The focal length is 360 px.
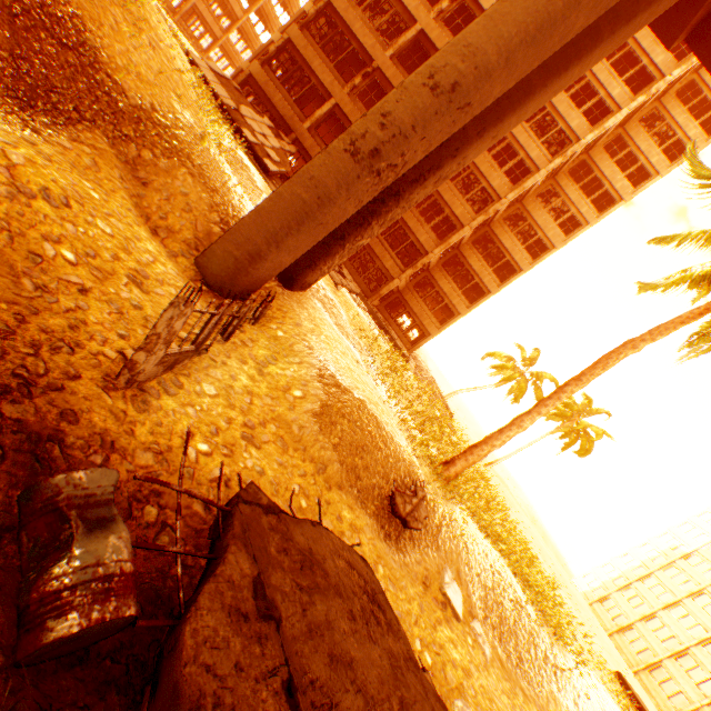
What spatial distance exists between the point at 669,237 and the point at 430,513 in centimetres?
1142

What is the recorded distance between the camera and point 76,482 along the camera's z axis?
220 cm

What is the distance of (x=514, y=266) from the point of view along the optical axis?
29.4 meters

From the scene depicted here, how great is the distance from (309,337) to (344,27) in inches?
837

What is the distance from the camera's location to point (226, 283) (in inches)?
326

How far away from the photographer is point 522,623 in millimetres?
10367

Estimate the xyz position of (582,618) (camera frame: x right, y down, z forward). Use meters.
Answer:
(21.89, 25.31, 34.25)

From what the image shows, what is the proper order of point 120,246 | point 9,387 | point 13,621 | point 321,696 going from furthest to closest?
point 120,246 → point 9,387 → point 321,696 → point 13,621

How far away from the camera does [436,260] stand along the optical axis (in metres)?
28.0

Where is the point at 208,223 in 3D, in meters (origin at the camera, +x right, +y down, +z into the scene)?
(-3.94, -3.52, 9.52)

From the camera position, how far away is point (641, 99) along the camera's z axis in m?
22.8

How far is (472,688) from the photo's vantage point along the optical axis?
21.3 ft

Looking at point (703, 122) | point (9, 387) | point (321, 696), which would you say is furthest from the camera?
point (703, 122)

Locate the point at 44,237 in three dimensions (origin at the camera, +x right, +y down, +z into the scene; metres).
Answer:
(-4.25, -1.62, 4.87)

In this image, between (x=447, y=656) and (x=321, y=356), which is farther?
(x=321, y=356)

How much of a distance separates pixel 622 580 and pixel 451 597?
2339 inches

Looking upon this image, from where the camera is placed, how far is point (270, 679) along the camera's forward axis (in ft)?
8.16

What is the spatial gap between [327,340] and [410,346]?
21.0 m

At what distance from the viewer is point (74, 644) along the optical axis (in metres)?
2.03

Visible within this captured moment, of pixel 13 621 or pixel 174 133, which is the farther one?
pixel 174 133

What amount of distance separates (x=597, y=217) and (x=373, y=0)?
21862 mm

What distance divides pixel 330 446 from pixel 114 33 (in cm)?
1047

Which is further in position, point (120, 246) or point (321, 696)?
point (120, 246)
